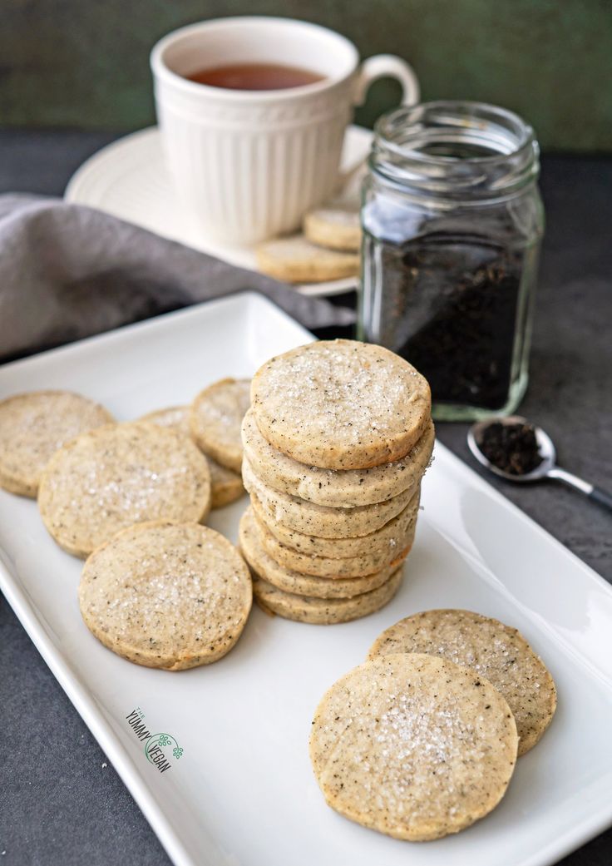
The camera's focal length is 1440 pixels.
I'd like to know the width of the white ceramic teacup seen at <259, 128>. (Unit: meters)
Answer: 0.091
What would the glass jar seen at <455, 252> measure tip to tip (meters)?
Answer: 0.109
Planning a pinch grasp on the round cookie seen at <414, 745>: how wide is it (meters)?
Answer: 0.056
